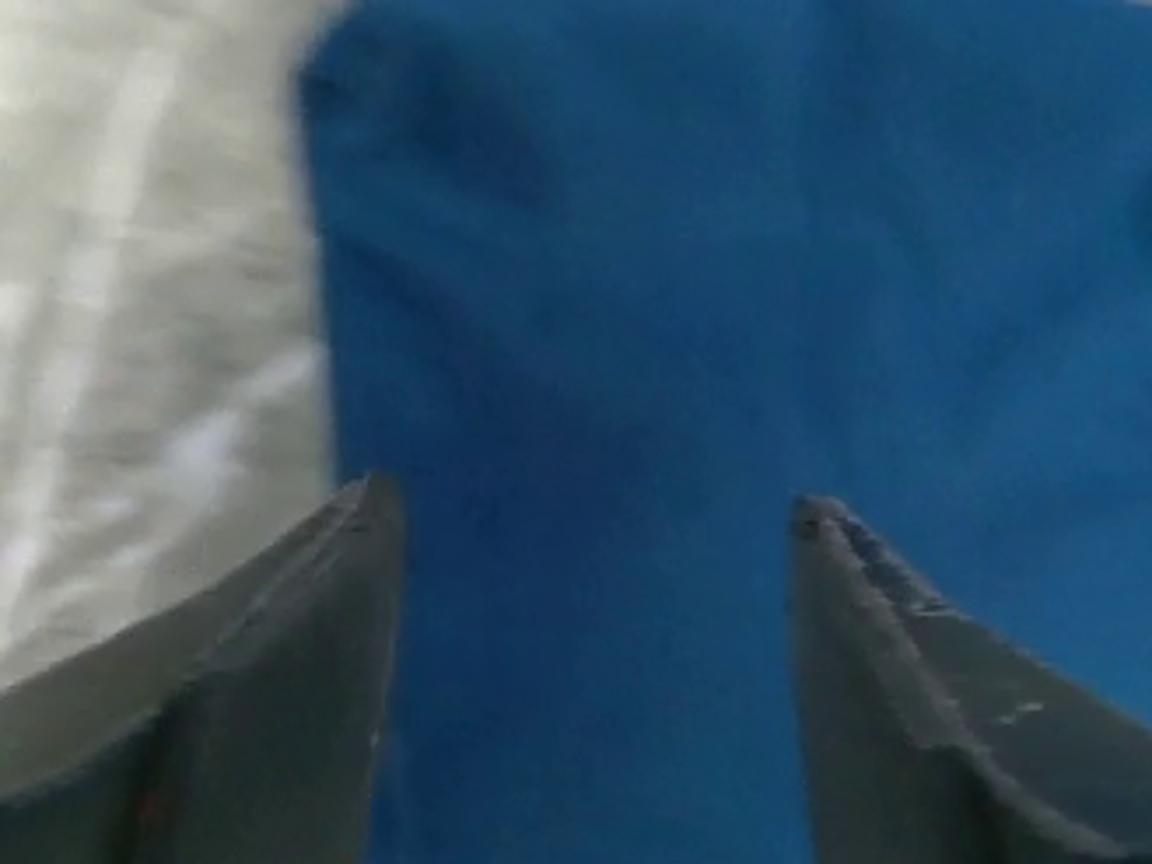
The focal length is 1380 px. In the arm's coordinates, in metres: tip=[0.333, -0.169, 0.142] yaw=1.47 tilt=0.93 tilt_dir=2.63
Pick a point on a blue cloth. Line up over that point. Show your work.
Blue cloth: pixel (709, 236)
Going straight down, the gripper lands at: (316, 419)
Offset right in the image ≈ 0.075 m
Offset up in the image ≈ 0.035 m
Image right, in the arm's axes = (cos(yaw), sin(yaw)) = (cos(1.47), sin(1.47)) = (0.101, 0.995)
Image up, in the arm's axes = (-sin(yaw), cos(yaw)) = (-0.995, 0.101)
Move = offset right × image right + offset up × image up = 0.075 × (0.101, 0.995) + 0.035 × (-0.995, 0.101) = (-0.027, 0.078) m
New position = tip + move = (0.333, -0.169) + (-0.027, 0.078) = (0.306, -0.091) m
Length of the move = √((-0.027)² + 0.078²) = 0.083 m
Lined up before the move (within 0.02 m)? 0.083 ≥ 0.02, so no
